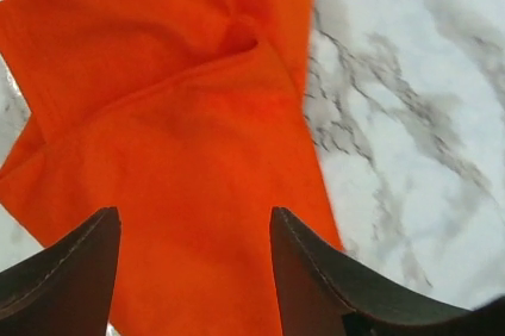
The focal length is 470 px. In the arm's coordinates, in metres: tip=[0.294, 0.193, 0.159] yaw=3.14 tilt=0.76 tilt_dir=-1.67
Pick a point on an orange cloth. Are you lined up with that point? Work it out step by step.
Orange cloth: pixel (150, 24)
Going straight down, the gripper lands at: (184, 170)
Offset right in the picture ≈ -0.016 m
Offset up in the picture ≈ 0.077 m
Picture right, in the arm's axes = (cos(yaw), sin(yaw)) = (cos(3.14), sin(3.14)) = (-1.000, 0.002)
Picture up, in the arm's axes = (-sin(yaw), cos(yaw)) = (-0.002, -1.000)
Move = offset right × picture right + offset up × picture up = -0.016 × (-1.000, 0.002) + 0.077 × (-0.002, -1.000) = (0.016, -0.077) m
New position = tip + move = (0.294, 0.193) + (0.016, -0.077) = (0.310, 0.116) m
Length of the move = √(0.016² + (-0.077)²) = 0.079 m
Lined up (within 0.02 m)? 0.079 ≥ 0.02, so no
